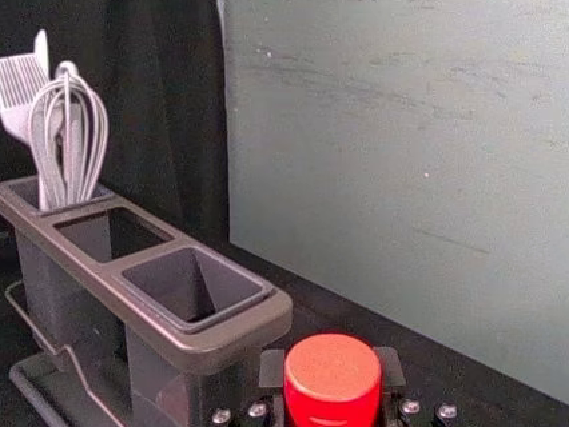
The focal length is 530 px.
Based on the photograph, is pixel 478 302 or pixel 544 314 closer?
pixel 544 314

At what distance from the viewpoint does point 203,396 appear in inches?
9.10

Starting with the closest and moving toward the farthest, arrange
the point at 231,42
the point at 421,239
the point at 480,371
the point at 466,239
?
the point at 480,371 → the point at 466,239 → the point at 421,239 → the point at 231,42

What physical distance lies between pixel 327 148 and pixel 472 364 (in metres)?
0.493

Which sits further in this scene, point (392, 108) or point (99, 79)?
point (99, 79)

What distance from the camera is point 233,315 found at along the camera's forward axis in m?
0.230

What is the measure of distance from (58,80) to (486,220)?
1.952 ft

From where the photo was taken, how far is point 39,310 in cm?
36.5

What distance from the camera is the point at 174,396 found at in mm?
244

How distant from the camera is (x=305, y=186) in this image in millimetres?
938

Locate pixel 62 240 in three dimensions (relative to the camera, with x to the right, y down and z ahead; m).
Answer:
(-0.120, 0.014, 0.287)

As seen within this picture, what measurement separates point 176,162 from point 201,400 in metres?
0.823

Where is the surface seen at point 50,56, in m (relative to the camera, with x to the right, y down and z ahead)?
(-0.387, -0.260, 0.854)

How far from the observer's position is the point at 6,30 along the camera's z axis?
31.48 inches

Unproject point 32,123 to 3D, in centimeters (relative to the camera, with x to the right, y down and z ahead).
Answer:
(-15.7, -5.6, 32.5)

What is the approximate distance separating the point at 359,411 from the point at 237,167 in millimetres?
924

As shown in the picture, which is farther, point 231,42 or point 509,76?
point 231,42

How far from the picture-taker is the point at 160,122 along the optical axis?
0.989 meters

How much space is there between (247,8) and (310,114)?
0.223 metres

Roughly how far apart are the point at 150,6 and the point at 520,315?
0.770 meters

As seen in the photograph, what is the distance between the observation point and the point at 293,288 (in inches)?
22.17

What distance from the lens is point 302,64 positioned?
85.9 centimetres

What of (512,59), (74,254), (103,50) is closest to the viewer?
(74,254)
